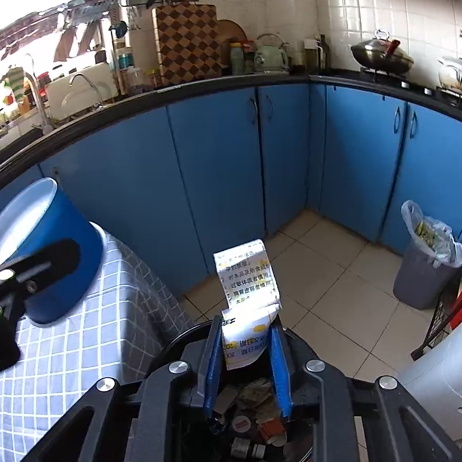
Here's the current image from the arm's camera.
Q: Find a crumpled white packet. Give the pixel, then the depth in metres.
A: 246,292, 0.13 metres
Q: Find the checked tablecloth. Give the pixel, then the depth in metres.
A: 96,347, 0.21 metres
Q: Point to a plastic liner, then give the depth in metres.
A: 444,246, 0.66 metres
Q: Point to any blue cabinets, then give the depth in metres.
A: 205,171, 0.77 metres
